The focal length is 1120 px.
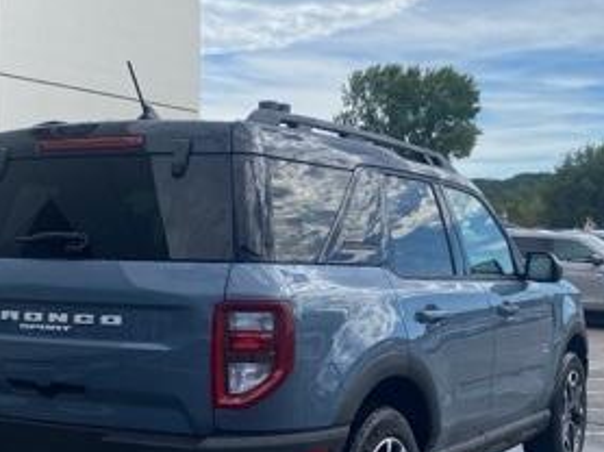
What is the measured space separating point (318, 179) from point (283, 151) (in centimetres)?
28

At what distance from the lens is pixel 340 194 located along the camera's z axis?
4.93 meters

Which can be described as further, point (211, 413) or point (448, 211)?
point (448, 211)

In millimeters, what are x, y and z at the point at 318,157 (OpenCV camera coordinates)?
(68, -292, 4843)

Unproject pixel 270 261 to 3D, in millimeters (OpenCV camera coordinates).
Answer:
(-121, 137, 4265)

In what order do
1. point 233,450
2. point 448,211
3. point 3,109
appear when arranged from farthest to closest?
point 3,109, point 448,211, point 233,450

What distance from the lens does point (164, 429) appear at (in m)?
4.17

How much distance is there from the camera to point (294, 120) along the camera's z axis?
16.1ft

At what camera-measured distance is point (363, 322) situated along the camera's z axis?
4610 mm

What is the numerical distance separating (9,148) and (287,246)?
4.51 ft

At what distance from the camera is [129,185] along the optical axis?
453 cm

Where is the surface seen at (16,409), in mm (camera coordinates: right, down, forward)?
(-1167, 748, 4491)

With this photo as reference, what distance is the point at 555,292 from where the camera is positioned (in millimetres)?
7220

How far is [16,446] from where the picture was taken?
14.5 feet

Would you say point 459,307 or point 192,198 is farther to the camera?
point 459,307

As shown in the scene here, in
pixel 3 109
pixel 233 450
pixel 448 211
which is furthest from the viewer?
pixel 3 109

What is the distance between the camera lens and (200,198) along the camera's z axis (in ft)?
14.4

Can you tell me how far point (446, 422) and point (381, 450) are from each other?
0.64 meters

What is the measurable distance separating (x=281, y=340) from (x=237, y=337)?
0.54ft

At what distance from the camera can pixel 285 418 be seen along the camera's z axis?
13.7 ft

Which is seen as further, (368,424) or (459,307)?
(459,307)

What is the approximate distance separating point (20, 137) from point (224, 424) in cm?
166

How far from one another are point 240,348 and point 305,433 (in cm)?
44
